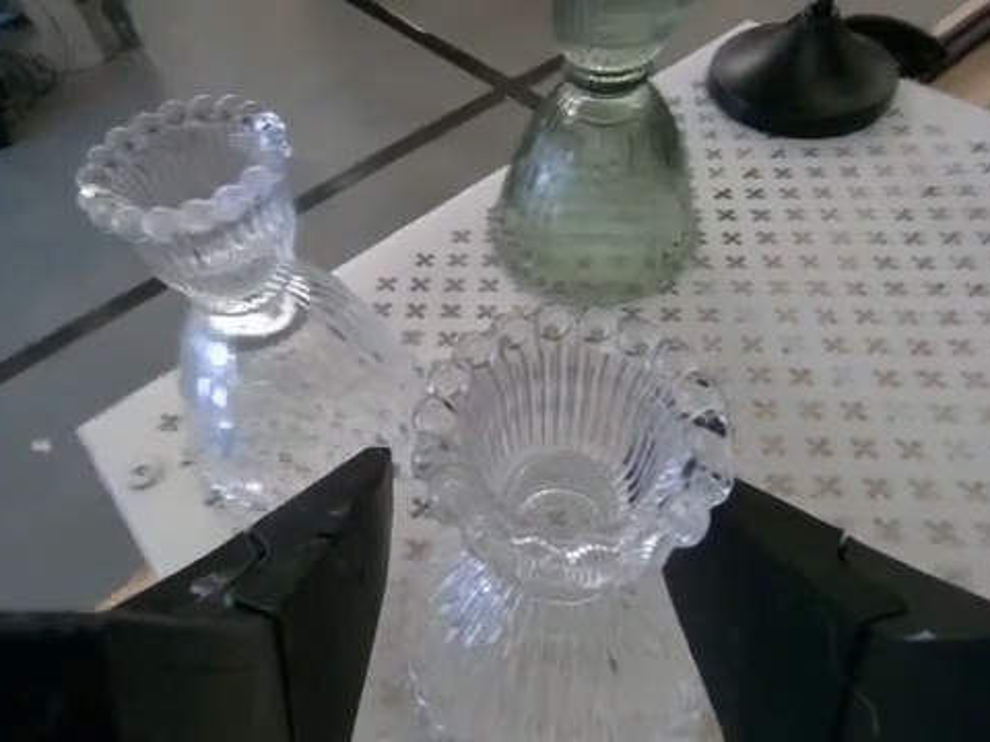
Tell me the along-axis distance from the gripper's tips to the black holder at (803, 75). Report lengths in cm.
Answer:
16.9
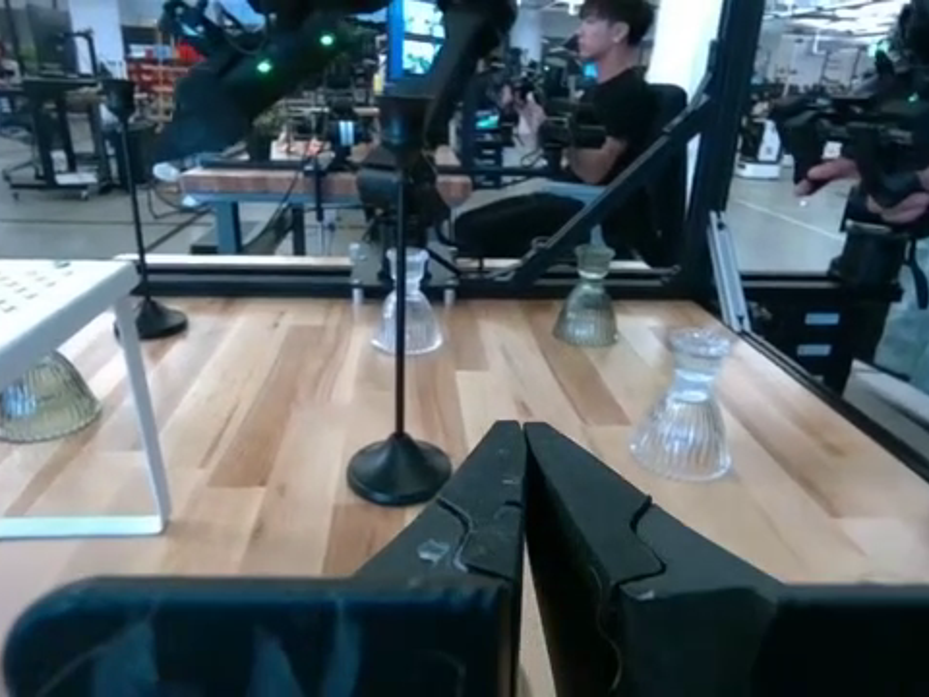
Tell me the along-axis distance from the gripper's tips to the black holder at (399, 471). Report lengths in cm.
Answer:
25.5
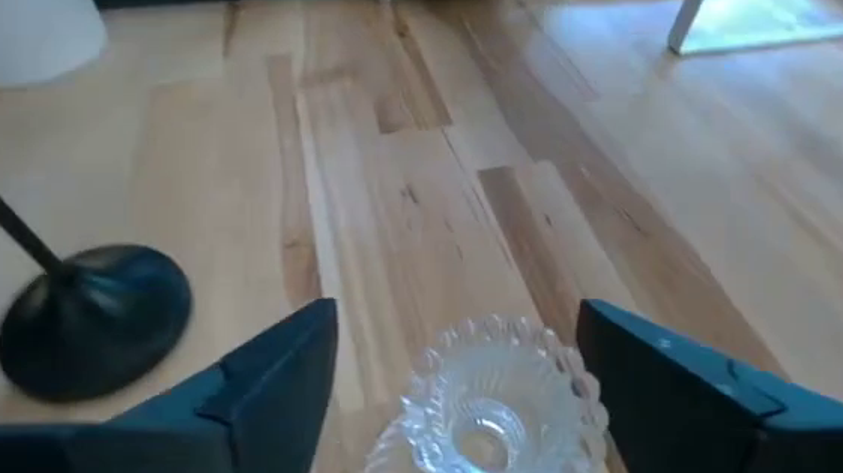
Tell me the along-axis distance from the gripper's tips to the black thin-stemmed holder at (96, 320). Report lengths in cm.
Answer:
5.8
